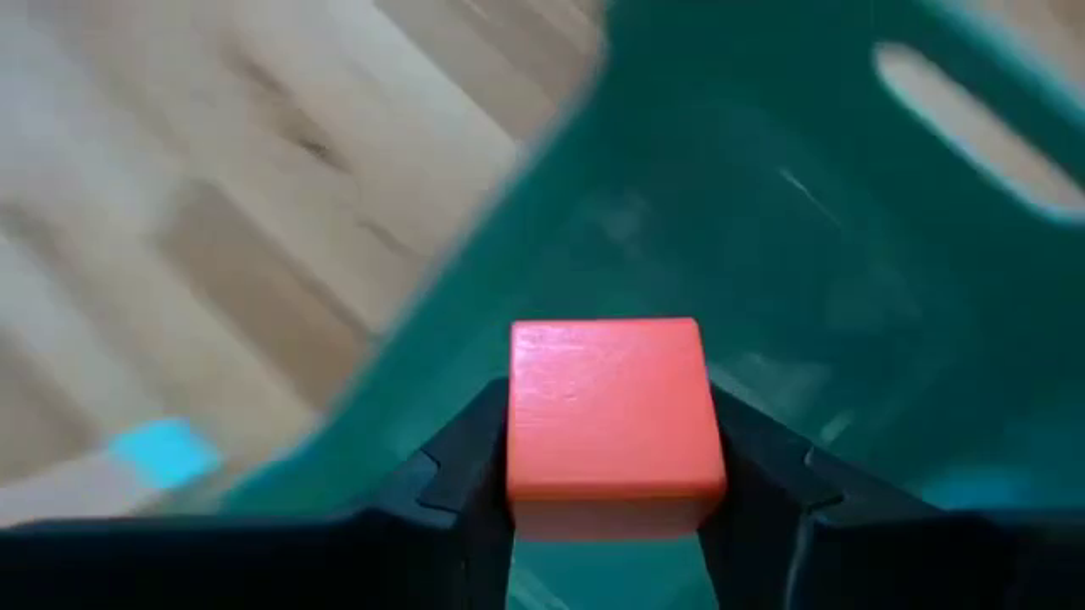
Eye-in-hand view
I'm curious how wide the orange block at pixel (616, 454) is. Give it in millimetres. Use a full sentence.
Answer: For the orange block at pixel (616, 454), the width is 31 mm.
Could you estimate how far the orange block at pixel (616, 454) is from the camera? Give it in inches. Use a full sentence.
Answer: From where the picture was taken, the orange block at pixel (616, 454) is about 3.1 in away.
